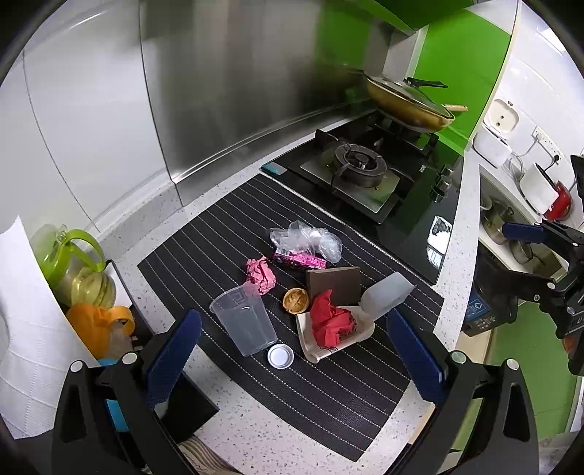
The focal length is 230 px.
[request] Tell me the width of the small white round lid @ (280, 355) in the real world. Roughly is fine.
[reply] 3 cm
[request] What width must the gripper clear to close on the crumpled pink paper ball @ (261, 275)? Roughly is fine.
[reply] 4 cm
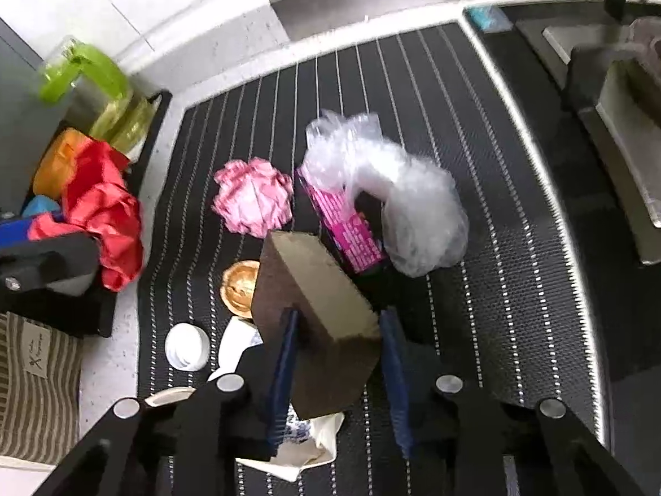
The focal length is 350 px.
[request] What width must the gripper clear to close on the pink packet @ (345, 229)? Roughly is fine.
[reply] 2 cm
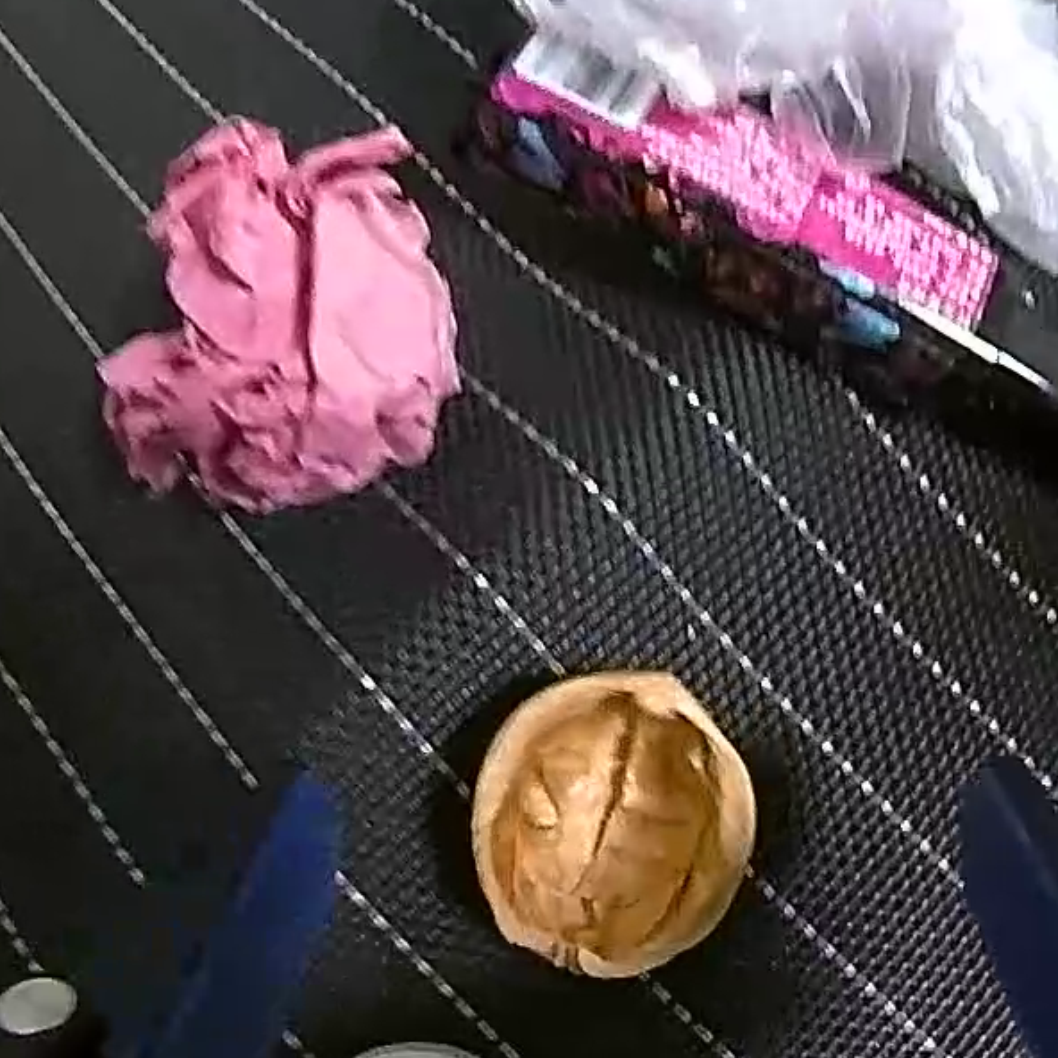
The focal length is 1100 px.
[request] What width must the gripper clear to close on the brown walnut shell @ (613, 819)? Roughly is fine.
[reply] 4 cm
